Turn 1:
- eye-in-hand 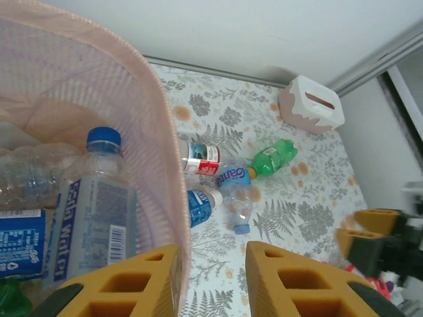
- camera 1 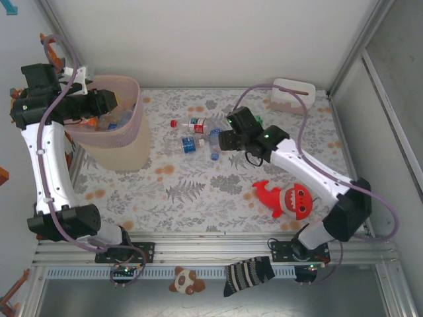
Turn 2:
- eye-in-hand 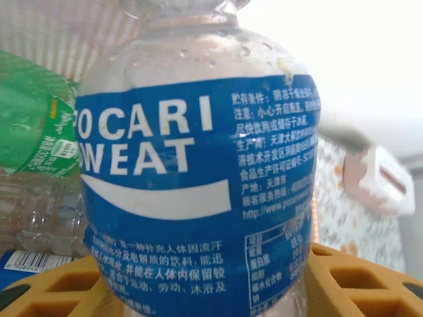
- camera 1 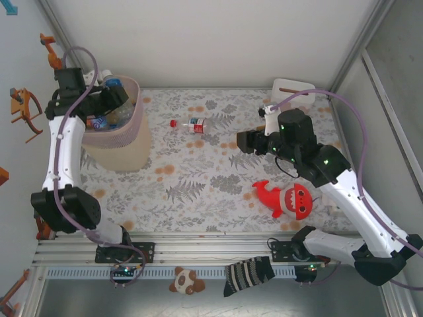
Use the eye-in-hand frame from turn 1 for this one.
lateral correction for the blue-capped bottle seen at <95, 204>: Left
